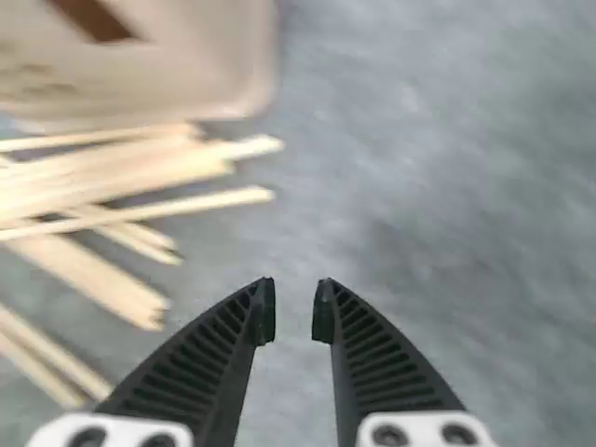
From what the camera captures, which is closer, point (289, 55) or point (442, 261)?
point (442, 261)

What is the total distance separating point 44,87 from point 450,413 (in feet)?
0.67

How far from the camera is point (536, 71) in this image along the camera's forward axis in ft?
0.61

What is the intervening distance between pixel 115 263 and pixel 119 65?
0.306 ft

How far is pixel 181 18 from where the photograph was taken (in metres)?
0.15

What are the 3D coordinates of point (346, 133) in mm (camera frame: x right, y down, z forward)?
(19, -43, 197)

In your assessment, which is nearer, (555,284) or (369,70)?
(555,284)

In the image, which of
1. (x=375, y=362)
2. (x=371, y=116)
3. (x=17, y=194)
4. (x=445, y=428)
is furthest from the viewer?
(x=17, y=194)

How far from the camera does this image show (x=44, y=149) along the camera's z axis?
0.23 meters

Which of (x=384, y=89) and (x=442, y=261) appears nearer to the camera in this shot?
(x=442, y=261)

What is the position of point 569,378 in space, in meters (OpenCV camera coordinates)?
(0.096, 0.057, 0.154)

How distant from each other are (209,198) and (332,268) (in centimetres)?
6.9

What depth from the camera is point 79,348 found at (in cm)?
20.1

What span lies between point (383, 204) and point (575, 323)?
8.6 cm

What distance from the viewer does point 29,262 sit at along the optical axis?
0.719 feet

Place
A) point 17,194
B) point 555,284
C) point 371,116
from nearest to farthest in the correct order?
point 555,284 < point 371,116 < point 17,194

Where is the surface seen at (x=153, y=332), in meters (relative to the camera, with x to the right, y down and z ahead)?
(-0.071, 0.051, 0.195)

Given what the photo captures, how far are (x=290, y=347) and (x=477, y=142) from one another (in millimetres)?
120

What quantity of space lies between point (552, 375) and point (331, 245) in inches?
3.84

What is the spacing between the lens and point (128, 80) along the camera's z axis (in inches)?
7.17

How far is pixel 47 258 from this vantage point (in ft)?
0.70

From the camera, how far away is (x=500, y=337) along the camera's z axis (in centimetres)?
16.2

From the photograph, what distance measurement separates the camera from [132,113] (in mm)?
210
